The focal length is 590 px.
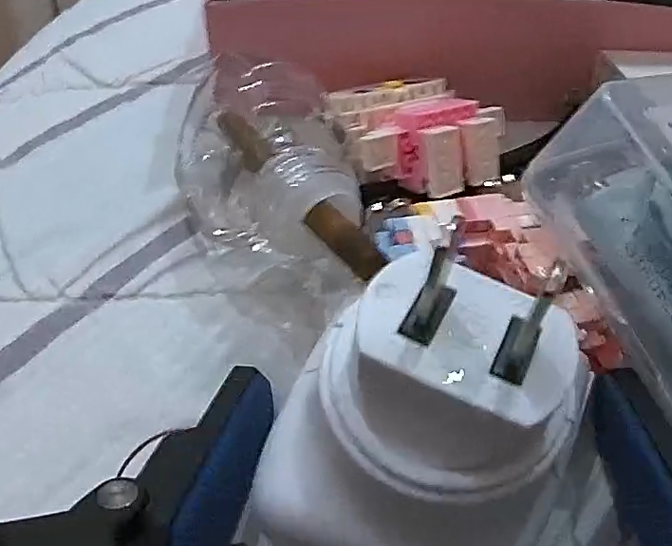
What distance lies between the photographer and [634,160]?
8.9 centimetres

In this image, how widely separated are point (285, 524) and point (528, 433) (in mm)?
41

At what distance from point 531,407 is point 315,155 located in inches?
3.17

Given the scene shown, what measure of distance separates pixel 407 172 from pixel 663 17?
0.348ft

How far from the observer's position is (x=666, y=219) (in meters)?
0.087

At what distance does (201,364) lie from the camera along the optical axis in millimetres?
126

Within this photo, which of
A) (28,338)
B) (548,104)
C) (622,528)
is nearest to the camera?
(622,528)

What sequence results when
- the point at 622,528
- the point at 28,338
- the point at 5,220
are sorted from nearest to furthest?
1. the point at 622,528
2. the point at 28,338
3. the point at 5,220

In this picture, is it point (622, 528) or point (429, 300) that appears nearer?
point (429, 300)

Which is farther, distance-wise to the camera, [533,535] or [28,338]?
[28,338]

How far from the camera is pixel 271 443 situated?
0.311 ft

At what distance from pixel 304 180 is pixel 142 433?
0.063 metres

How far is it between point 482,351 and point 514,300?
1.0 centimetres

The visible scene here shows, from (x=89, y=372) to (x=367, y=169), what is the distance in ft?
0.264

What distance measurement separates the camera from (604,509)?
0.100 meters

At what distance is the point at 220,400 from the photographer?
99 mm

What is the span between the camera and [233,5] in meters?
0.149

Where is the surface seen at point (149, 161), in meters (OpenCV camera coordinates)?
(-0.057, -0.032, 0.170)

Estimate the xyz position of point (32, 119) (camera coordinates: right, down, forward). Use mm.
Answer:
(-112, -52, 187)

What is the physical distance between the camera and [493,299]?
77mm

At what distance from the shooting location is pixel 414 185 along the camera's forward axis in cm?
13.6

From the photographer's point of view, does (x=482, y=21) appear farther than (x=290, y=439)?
Yes

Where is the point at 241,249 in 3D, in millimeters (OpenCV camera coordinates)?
(-24, -6, 145)
